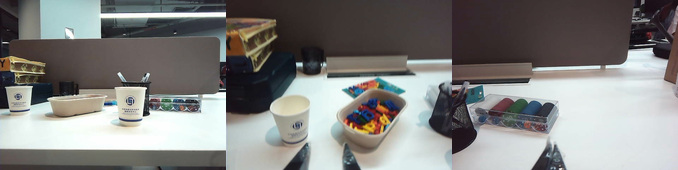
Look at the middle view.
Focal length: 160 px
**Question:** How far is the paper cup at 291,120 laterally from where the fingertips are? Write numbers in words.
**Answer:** Eight centimetres left

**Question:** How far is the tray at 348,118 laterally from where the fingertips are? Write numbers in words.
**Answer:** Two centimetres right

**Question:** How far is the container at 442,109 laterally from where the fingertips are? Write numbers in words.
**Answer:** Twenty-three centimetres right

